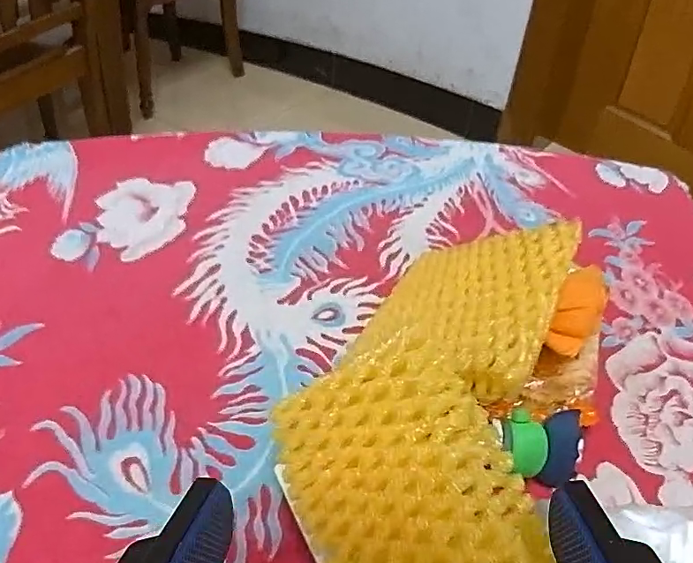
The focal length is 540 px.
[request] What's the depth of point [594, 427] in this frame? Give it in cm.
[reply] 20.3 cm
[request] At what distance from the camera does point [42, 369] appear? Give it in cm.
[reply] 20.7 cm
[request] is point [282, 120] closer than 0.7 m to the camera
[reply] No
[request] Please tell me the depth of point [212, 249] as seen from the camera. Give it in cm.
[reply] 26.8 cm
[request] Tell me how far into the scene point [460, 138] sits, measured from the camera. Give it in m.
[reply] 1.537 m
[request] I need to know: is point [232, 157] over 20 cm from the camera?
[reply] Yes
